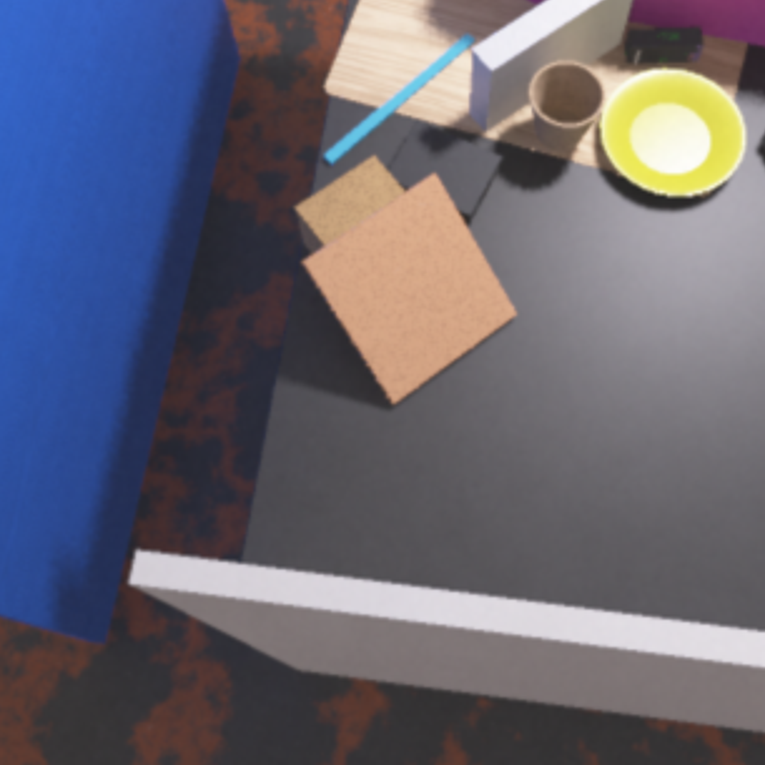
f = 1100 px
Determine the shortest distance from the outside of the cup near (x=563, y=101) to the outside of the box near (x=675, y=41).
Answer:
7.8 cm.
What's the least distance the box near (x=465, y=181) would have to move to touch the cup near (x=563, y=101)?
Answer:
4.5 cm.
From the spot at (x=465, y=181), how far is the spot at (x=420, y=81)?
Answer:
13.5 cm.
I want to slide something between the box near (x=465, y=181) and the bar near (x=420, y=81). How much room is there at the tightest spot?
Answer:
3.2 cm.
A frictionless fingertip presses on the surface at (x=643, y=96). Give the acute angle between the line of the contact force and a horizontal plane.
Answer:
65°.
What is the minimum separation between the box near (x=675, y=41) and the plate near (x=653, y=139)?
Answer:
2.0 cm.
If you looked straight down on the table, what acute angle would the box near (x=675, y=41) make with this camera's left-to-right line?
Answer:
2°.
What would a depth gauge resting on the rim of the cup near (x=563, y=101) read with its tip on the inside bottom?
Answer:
6.6 cm.
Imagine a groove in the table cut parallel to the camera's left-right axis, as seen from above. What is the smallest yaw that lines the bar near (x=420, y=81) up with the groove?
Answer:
44°.
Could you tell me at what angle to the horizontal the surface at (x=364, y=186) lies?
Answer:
0°.
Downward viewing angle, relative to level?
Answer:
73°.
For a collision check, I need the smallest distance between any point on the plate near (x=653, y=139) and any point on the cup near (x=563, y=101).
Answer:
1.2 cm.
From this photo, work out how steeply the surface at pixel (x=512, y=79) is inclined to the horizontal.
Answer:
90°.
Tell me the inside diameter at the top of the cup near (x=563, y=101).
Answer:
6.9 cm.
